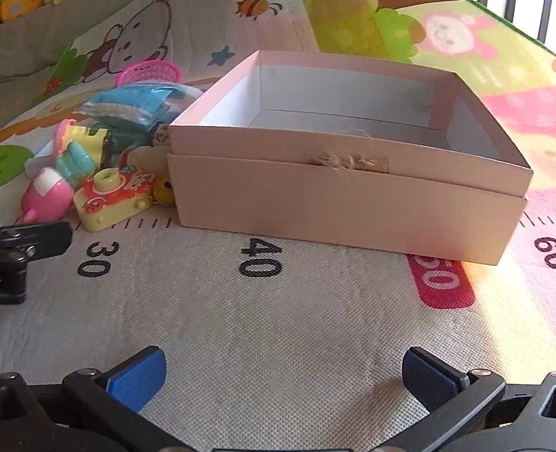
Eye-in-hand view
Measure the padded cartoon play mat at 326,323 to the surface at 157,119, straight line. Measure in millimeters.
222 millimeters
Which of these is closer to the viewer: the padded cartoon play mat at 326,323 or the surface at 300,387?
The surface at 300,387
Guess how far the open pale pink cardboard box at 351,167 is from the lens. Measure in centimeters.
17.5 centimeters
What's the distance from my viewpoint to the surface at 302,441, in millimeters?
122 millimeters
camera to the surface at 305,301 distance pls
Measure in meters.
0.178 meters
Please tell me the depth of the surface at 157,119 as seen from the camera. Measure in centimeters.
28.8 centimeters
